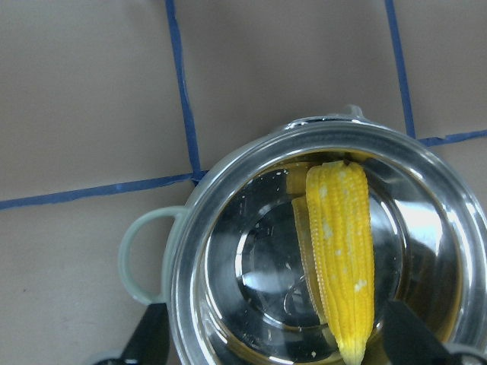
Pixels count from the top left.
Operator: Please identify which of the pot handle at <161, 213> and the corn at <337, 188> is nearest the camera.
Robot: pot handle
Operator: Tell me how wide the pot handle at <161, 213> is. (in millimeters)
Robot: 37
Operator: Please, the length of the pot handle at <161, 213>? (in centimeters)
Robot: 6.2
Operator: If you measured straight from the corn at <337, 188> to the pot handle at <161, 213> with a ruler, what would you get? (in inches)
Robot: 5.3
